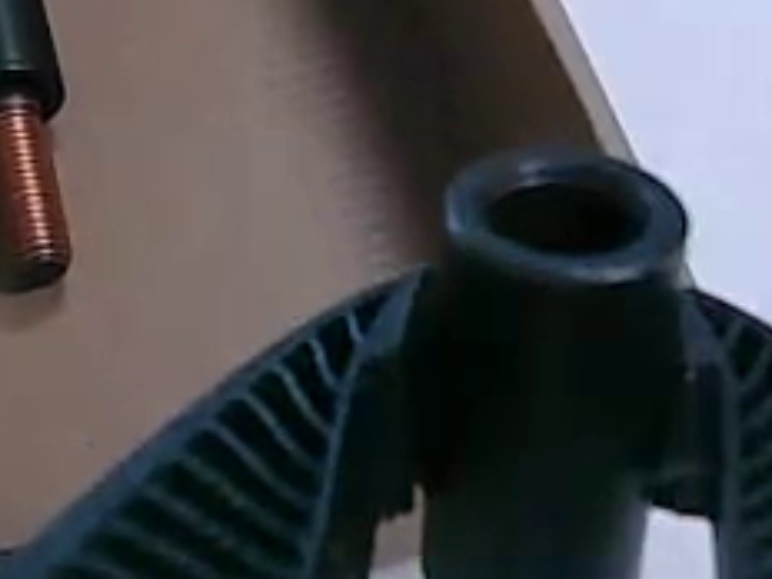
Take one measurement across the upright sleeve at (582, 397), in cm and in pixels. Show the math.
Physical size: about 2.2 cm
Edge pixels: (417, 397), (687, 397)
Apparent size = 687 - 417 = 270 px
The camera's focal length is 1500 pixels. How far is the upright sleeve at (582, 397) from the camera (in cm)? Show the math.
Depth = focal length * physical size / apparent size = 1500 * 2.2 / 270 = 12.2 cm
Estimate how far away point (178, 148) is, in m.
0.252
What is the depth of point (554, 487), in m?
0.122
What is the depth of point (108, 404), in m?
0.223
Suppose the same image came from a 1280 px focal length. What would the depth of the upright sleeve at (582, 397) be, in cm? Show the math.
Depth = focal length * physical size / apparent size = 1280 * 2.2 / 270 = 10.4 cm
